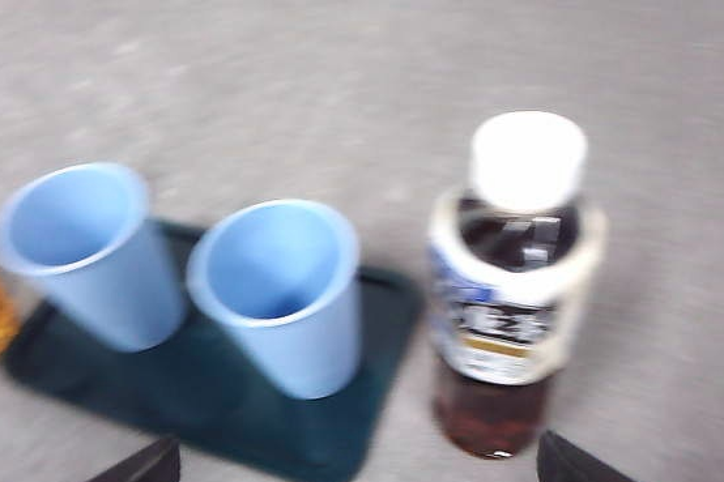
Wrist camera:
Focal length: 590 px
Input: If the bottle at x=518, y=238 is pushed straight away from the blue cup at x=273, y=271, which way does the bottle at x=518, y=238 slide in the image, right or left?
(A) right (B) left
Output: (A) right
Input: Suppose the blue cup is dragged straight away from the bottle at x=518, y=238. Which way does it move in the camera's view, left or right?
(A) left (B) right
Output: (A) left
Input: Does the blue cup fall short of being as far from the camera as the bottle at x=518, y=238?
(A) yes (B) no
Output: (B) no
Input: Would the tray at x=192, y=388 mostly fit inside a crop of the image's right half?
(A) yes (B) no
Output: (B) no
Input: If the bottle at x=518, y=238 were moved to exactly where the blue cup is, would it look bigger in the photo?
(A) no (B) yes
Output: (A) no
Input: If the camera were level and pointing due south, would the tray at x=192, y=388 be toward the east or west?
(A) west (B) east
Output: (B) east
